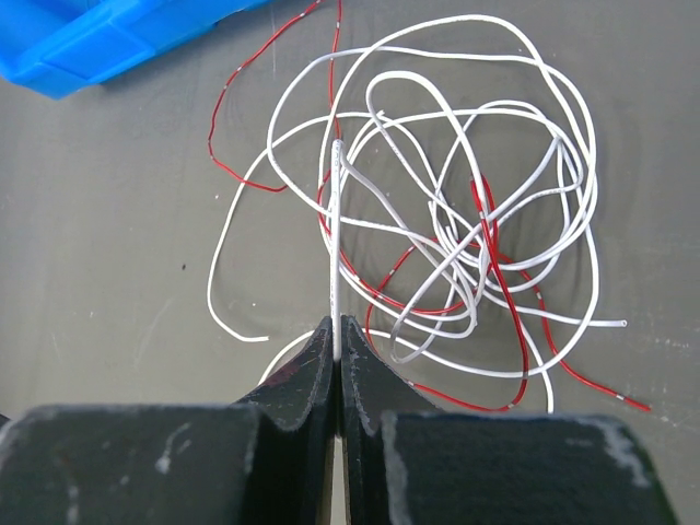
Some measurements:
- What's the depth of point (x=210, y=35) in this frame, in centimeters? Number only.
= 27.9
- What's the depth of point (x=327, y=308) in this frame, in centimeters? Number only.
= 21.8
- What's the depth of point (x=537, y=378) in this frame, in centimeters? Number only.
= 17.0
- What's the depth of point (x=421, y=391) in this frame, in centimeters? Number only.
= 19.2
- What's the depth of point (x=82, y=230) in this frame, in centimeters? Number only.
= 32.7
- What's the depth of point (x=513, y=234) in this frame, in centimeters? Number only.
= 17.9
